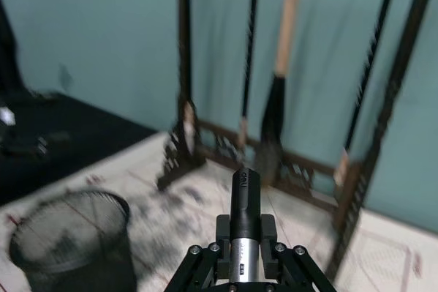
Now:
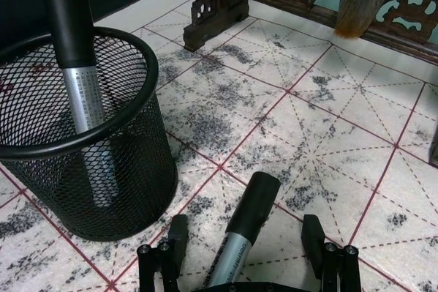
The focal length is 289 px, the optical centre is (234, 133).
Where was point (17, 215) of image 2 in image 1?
out of view
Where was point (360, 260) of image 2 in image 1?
out of view
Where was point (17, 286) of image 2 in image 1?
out of view
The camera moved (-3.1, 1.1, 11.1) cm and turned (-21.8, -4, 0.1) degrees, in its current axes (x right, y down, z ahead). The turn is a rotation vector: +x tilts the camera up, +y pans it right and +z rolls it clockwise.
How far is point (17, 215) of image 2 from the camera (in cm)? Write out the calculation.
Same point in image 1: out of view, so can't triangulate
Depth ≈ 18.5 cm
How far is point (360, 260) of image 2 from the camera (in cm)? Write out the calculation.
Same point in image 1: out of view, so can't triangulate
Depth ≈ 17.1 cm
